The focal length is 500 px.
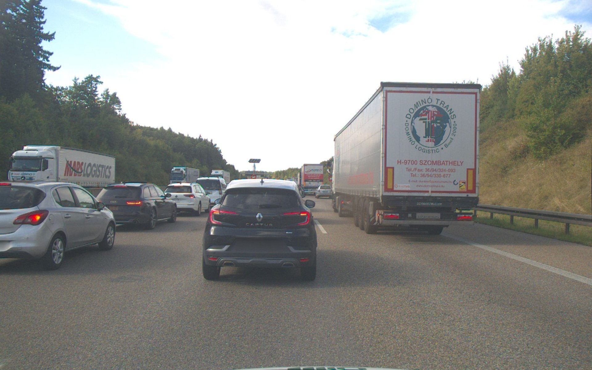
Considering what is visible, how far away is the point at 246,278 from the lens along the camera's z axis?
305 inches

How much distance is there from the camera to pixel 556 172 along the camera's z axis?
1075 inches

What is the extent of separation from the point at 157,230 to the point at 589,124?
27.4m

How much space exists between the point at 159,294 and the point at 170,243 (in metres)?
5.63

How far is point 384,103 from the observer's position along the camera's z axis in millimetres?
12663

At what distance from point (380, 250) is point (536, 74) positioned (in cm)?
3987

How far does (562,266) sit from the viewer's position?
379 inches

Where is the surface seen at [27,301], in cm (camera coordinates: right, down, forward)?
(-350, 146, 639)

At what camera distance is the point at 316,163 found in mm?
64460

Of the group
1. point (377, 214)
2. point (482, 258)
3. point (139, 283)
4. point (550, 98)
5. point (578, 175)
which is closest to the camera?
point (139, 283)

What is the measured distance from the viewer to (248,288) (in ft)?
23.7

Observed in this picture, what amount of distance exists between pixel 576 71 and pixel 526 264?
122 feet

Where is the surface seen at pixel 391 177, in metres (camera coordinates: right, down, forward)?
(2.32, -0.12, 12.70)

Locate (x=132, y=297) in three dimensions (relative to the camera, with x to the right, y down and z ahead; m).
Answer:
(-2.25, 1.47, 6.64)

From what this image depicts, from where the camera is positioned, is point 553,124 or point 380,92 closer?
point 380,92

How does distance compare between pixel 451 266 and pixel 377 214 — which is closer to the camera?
pixel 451 266

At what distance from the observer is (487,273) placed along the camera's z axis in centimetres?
875

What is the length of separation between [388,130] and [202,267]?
240 inches

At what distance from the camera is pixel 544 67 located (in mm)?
43485

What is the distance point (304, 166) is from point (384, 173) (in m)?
51.4

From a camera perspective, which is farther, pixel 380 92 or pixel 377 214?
pixel 377 214

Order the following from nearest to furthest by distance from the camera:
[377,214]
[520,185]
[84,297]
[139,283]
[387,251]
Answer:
1. [84,297]
2. [139,283]
3. [387,251]
4. [377,214]
5. [520,185]

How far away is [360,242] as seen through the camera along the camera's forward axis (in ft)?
42.8
